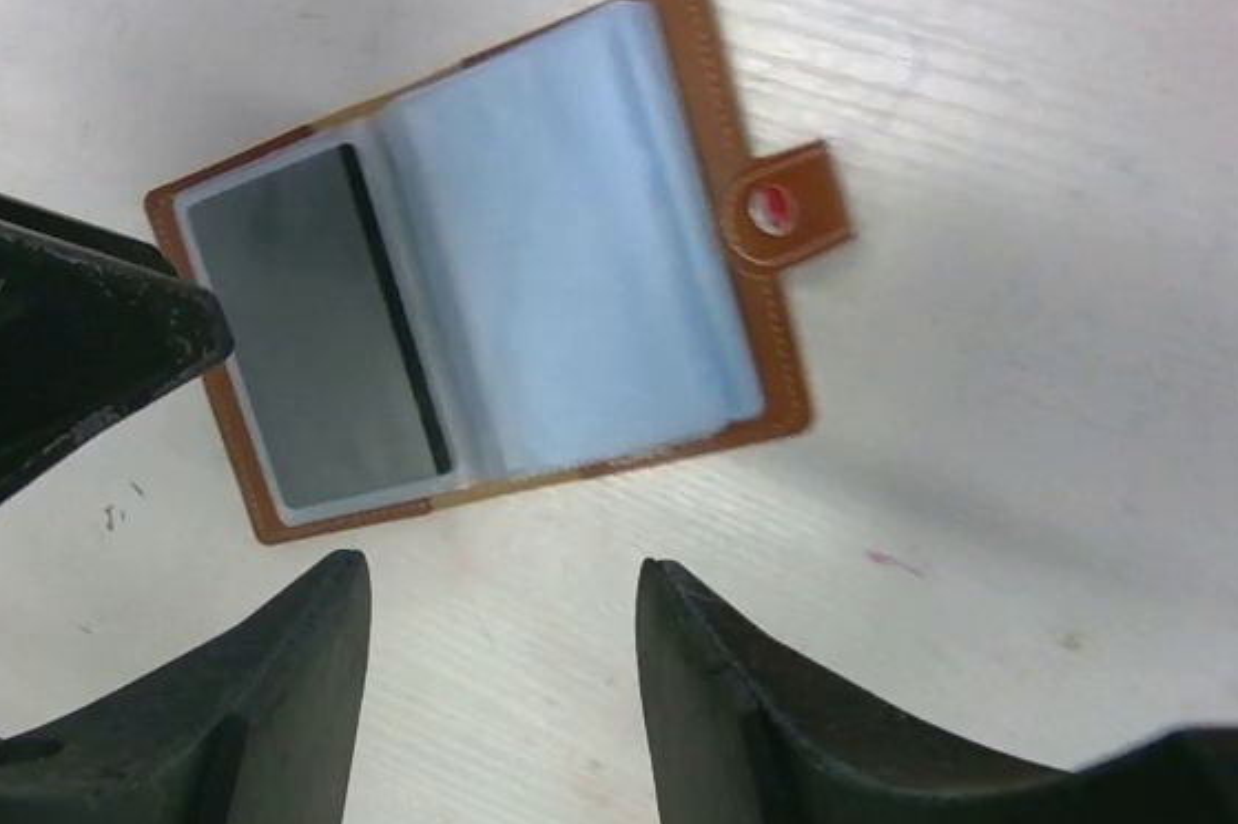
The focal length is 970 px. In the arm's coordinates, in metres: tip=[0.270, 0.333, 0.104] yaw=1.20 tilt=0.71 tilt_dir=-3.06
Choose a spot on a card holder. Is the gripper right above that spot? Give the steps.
Card holder: at (488, 255)
Going straight down, the gripper lands at: (631, 448)
Offset right in the image: about -0.037 m
Offset up in the image: about 0.043 m
Image right, in the arm's axes = (cos(yaw), sin(yaw)) = (cos(1.20), sin(1.20)) = (0.362, 0.932)
Image up, in the arm's axes = (-sin(yaw), cos(yaw)) = (-0.932, 0.362)
Move = offset right * image right + offset up * image up = -0.037 * (0.362, 0.932) + 0.043 * (-0.932, 0.362) = (-0.053, -0.019) m
Goal = tip + move = (0.270, 0.333) + (-0.053, -0.019) = (0.217, 0.314) m
Distance to move = sqrt((-0.053)^2 + (-0.019)^2) = 0.056 m
Lined up (within 0.02 m)? 0.056 >= 0.02, so no
